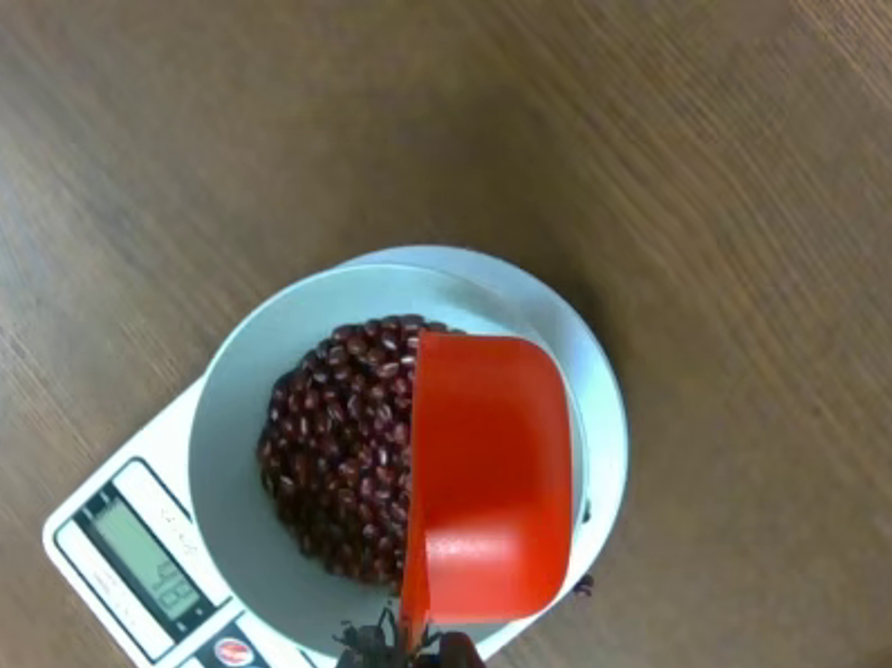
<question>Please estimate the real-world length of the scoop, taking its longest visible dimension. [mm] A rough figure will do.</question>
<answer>49 millimetres.</answer>
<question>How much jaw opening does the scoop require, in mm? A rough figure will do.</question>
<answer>27 millimetres.</answer>
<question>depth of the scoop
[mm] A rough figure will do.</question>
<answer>119 millimetres.</answer>
